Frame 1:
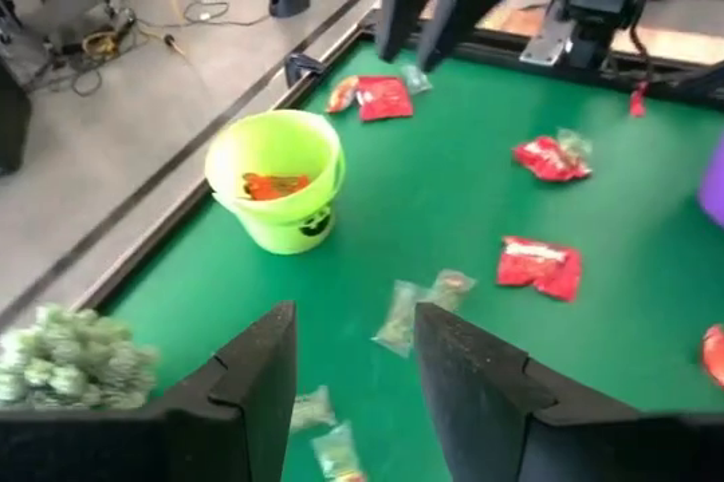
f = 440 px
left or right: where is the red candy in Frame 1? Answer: right
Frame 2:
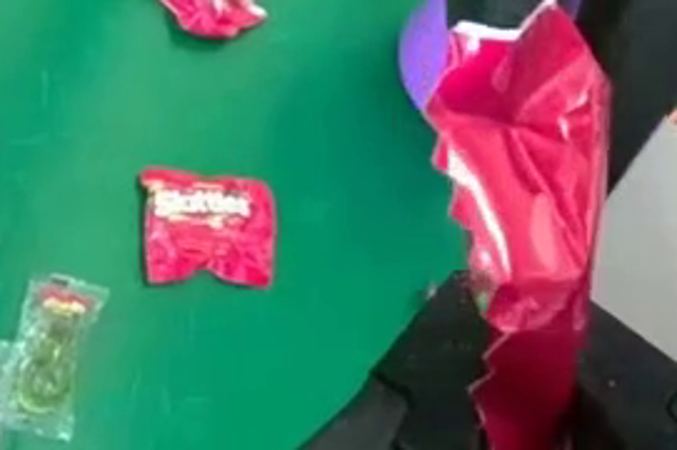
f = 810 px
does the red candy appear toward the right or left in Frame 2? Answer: left
